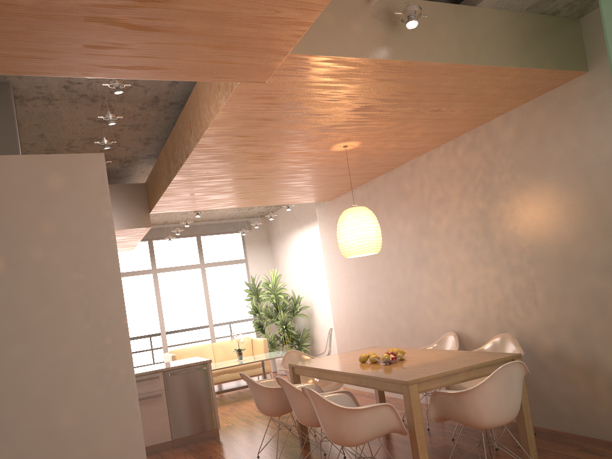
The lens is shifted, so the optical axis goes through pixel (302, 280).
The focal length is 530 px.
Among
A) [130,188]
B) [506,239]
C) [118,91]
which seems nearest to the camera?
[118,91]

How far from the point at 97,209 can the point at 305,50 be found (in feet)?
4.73

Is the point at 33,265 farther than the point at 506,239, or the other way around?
the point at 506,239

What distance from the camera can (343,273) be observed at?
25.0ft

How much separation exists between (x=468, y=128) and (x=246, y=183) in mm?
2364

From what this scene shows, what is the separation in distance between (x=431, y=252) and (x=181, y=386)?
10.4 feet

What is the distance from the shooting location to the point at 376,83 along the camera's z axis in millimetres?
3505

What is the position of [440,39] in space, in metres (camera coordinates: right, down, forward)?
(0.88, -1.53, 3.34)

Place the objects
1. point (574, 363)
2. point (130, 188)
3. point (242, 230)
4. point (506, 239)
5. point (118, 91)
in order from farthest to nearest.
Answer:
1. point (242, 230)
2. point (130, 188)
3. point (506, 239)
4. point (574, 363)
5. point (118, 91)

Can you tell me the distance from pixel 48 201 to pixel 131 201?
14.5 ft

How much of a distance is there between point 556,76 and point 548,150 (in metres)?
0.61

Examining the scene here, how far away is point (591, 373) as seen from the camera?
4178mm

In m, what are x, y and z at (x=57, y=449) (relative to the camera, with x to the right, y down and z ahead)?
(-1.07, 0.74, 2.31)

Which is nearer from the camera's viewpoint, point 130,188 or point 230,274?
point 130,188

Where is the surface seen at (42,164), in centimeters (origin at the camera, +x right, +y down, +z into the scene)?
(-118, -53, 239)

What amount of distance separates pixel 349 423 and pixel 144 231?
14.9 ft

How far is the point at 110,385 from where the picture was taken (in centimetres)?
242

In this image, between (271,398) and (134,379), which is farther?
(271,398)

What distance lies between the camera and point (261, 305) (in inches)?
445

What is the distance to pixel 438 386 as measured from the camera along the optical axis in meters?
3.59

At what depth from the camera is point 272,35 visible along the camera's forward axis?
232 cm

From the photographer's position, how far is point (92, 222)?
2.45 m

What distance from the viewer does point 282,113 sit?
3815 mm
